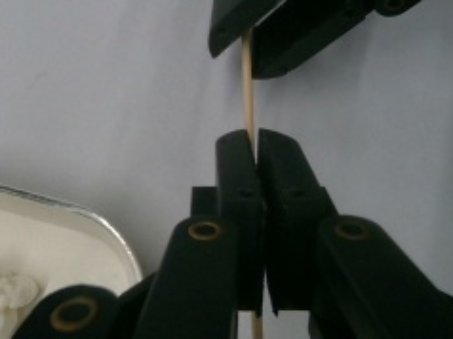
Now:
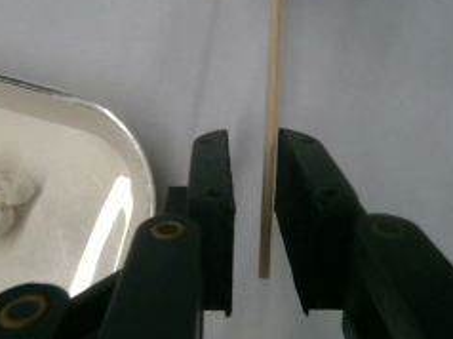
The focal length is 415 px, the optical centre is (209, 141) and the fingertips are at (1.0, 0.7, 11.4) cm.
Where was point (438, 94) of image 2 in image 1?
[414, 186]
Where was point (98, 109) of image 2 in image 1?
[94, 218]
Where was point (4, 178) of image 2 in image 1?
[9, 282]
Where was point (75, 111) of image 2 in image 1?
[74, 218]
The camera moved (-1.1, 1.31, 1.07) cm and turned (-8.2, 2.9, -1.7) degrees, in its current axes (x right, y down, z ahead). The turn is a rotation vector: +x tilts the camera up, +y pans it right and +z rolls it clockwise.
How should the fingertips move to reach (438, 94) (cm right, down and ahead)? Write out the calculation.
Match in image 1: (414, 186)
Lens distortion: small
Corrected for the turn = (414, 186) rotated by (8.2, -2.9, 1.7) degrees = (387, 132)
Parallax in x = 387 - 438 = -51 px
Pixels from centre = 387 - 209 = 178 px
Depth = (focal length * move right - pixels from centre * move ahead) / parallax = (415 * (-1.1) - 178 * 1.07) / (-51) = (-456.5 - 190.46) / (-51) = -646.96 / (-51) = 12.7 cm
Right of the camera = (x - centre x) * depth / focal length = (438 - 209) * 12.7 / 415 = 7.0 cm
Down from the camera = (y - centre y) * depth / focal length = (94 - 141) * 12.7 / 415 = -1.4 cm
Offset = (right, down, depth) - fingertips = (7.0, -1.4, 12.7) - (1.0, 0.7, 11.4) = (6.0, -2.1, 1.3) cm
Is that point where the fingertips would close? no
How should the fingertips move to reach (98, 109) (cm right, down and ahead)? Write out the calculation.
Match in image 1: (94, 218)
Lens distortion: small
Corrected for the turn = (94, 218) rotated by (8.2, -2.9, 1.7) degrees = (72, 155)
Parallax in y = 155 - 109 = 46 px
Pixels from centre = 155 - 141 = 14 px
Depth = (focal length * move down - pixels from centre * move ahead) / parallax = (415 * 1.31 - 14 * 1.07) / 46 = (543.65 - 14.98) / 46 = 528.67 / 46 = 11.5 cm
Right of the camera = (x - centre x) * depth / focal length = (98 - 209) * 11.5 / 415 = -3.1 cm
Down from the camera = (y - centre y) * depth / focal length = (109 - 141) * 11.5 / 415 = -0.9 cm
Offset = (right, down, depth) - fingertips = (-3.1, -0.9, 11.5) - (1.0, 0.7, 11.4) = (-4.1, -1.6, 0.1) cm
Is that point where the fingertips would close? maybe
